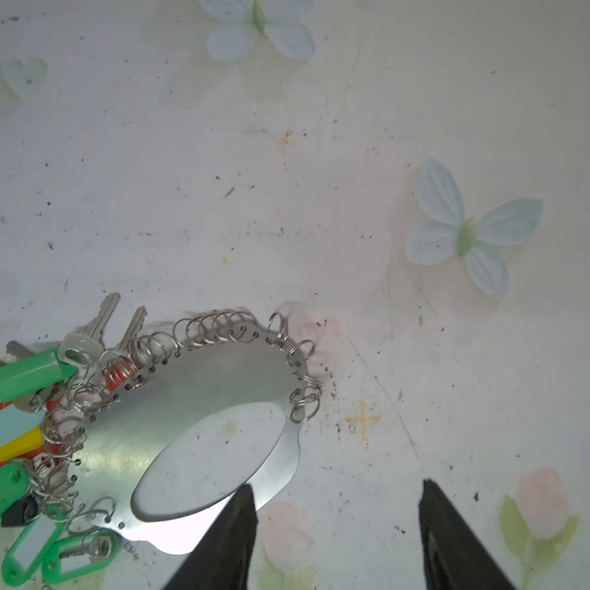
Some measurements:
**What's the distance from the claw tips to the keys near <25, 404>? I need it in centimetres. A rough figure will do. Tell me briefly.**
Looks like 25 cm.

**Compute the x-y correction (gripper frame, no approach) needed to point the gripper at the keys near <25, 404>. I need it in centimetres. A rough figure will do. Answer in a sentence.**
Move the gripper 21 cm to the left and 7 cm down.

